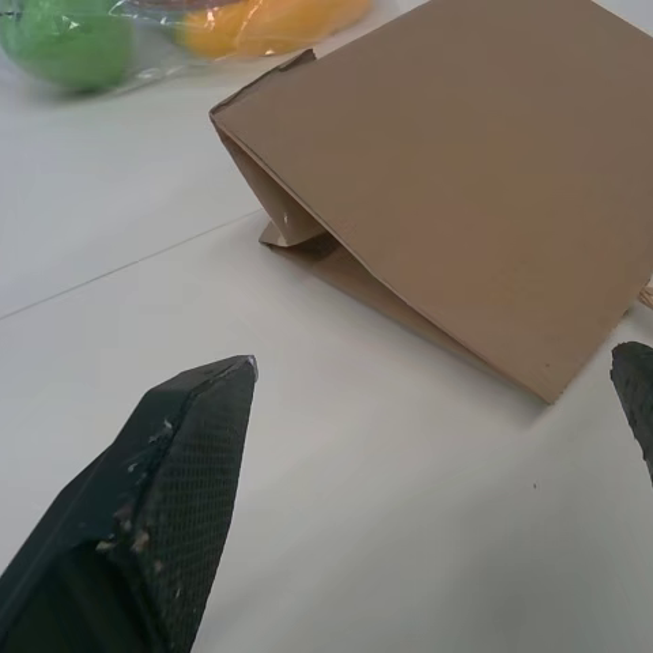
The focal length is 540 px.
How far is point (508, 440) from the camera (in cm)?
18.0
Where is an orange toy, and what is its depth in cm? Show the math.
Position in the image: (253, 27)
Opposite edges: (178, 31), (348, 25)
Apparent size = √((348 − 178)² + (31 − 25)²) = 170 px
True size ≈ 12.0 cm
Distance = focal length × true size / apparent size = 540 × 12.0 / 170 = 38.1 cm
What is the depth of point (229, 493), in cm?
8.6
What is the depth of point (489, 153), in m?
0.209
